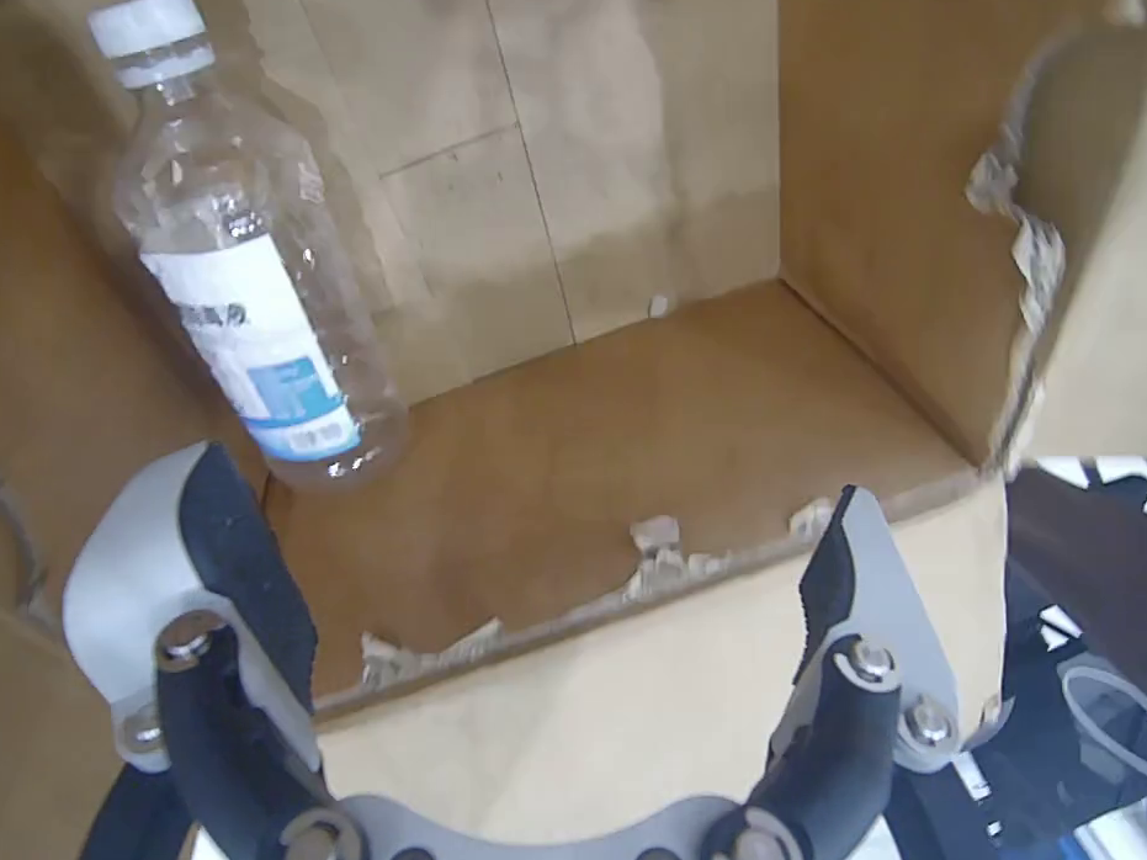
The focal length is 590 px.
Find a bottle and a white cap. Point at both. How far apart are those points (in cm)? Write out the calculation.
Bottle: at (227, 218), depth ≈ 18.1 cm
White cap: at (162, 20), depth ≈ 15.9 cm
Difference in the image plane ≈ 5.1 cm
Depth difference = 18.1 − 15.9 = 2.2 cm
Total distance = √(difference in the image plane² + depth difference²) = √(5.1² + 2.2²) = 5.6 cm
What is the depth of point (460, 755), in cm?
21.7
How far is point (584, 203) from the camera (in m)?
0.263
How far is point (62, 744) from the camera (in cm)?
14.9
